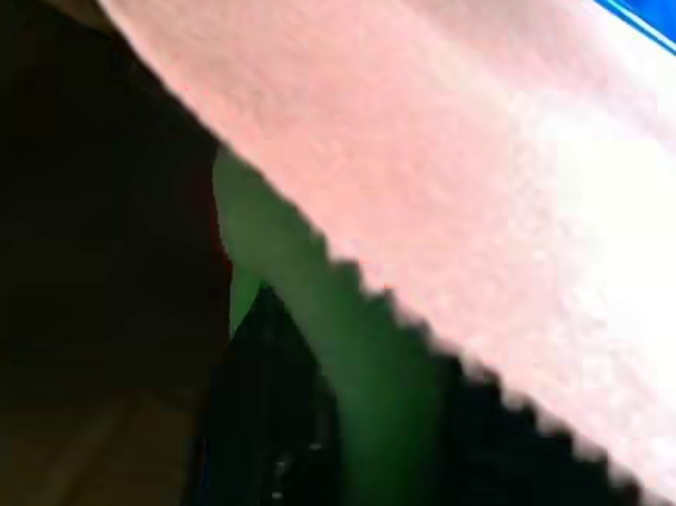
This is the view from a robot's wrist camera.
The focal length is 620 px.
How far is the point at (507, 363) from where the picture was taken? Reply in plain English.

In this image, the depth of the point at (507, 363) is roughly 6.8 centimeters.

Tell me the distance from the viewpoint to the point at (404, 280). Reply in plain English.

Relative to the camera, the point at (404, 280) sits at a depth of 6.8 centimeters.

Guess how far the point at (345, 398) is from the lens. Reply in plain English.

The distance between the camera and the point at (345, 398) comes out to 6.6 centimeters.

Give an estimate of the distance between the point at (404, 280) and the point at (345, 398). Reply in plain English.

The point at (404, 280) and the point at (345, 398) are 1.4 centimeters apart.

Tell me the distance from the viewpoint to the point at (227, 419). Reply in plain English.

From the viewpoint of this photo, the point at (227, 419) is 6.2 centimeters away.

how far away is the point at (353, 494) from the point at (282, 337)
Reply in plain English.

The direct distance between the point at (282, 337) and the point at (353, 494) works out to 1.8 centimeters.

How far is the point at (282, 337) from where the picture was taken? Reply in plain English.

The distance from the camera to the point at (282, 337) is 6.8 centimeters.

